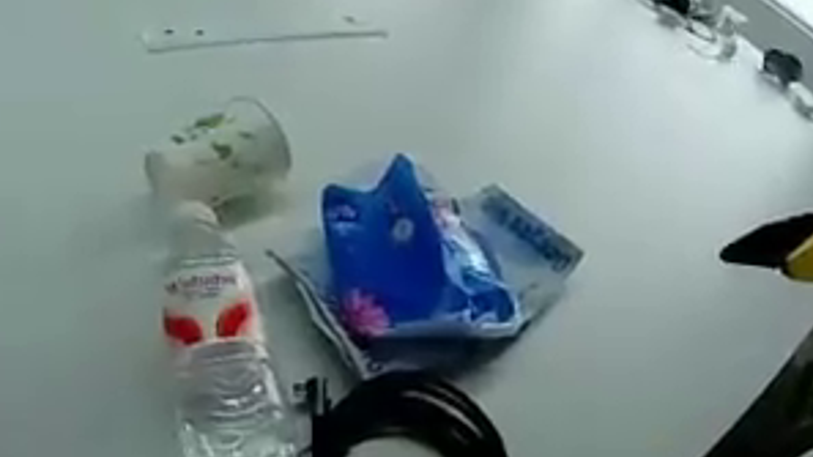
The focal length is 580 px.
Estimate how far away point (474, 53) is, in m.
0.685
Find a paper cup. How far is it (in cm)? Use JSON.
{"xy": [228, 151], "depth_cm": 36.1}
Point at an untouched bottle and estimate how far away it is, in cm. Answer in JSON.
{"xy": [239, 425], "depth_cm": 25.1}
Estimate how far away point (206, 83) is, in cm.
50.8
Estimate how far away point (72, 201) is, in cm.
37.4
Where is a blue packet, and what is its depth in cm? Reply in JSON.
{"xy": [409, 272], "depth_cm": 35.6}
